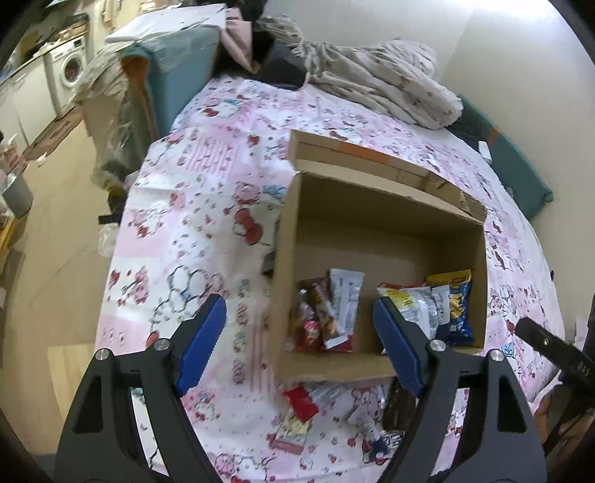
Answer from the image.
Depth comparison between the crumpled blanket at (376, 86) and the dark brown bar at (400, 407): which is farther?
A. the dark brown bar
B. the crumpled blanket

B

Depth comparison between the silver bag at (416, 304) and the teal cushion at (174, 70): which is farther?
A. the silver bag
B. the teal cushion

B

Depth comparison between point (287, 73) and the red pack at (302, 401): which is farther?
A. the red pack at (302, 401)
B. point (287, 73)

B

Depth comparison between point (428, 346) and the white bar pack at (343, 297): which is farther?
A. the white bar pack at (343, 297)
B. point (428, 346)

A

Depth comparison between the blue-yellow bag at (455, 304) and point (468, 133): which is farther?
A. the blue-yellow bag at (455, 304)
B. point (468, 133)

B

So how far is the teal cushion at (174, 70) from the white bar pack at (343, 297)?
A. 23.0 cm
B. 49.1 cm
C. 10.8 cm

B

